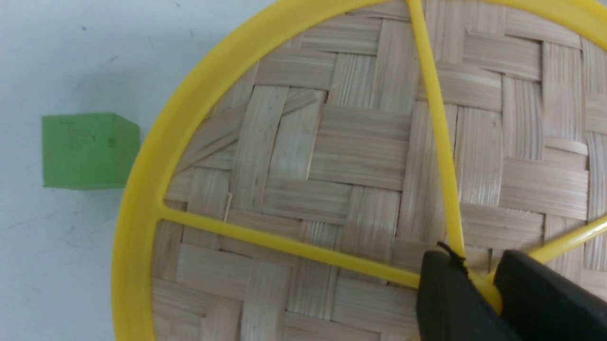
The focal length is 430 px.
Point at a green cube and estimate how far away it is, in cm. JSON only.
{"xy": [89, 140], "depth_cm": 21.5}
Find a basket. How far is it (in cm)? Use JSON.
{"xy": [285, 214], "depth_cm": 13.8}
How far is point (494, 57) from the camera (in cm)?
14.1
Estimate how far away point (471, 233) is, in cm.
12.9
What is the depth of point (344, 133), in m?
0.140
